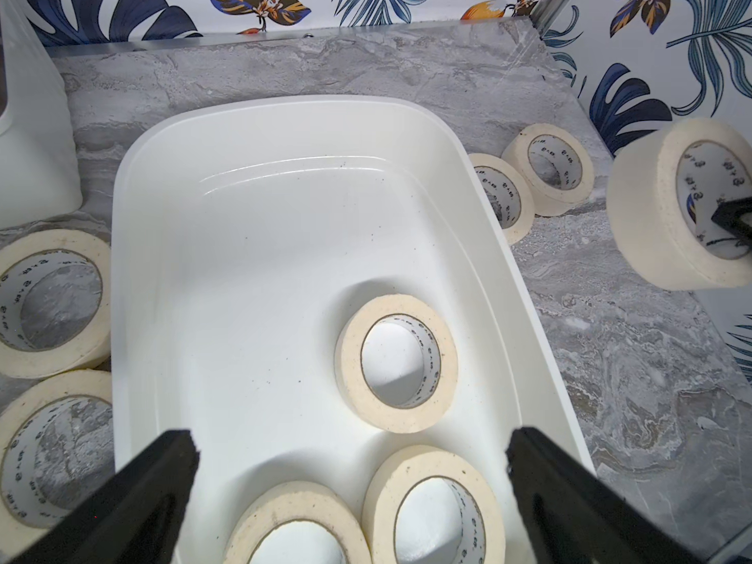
Q: Need the left-right offset of the cream art tape roll at <692, 166> wrt the fingertips. In inches, please.
A: Just about 9.0 inches to the right.
Q: What's the along-axis gap between the gripper tips and the cream art tape roll at <692, 166>, in inches?
A: 6.6 inches more.
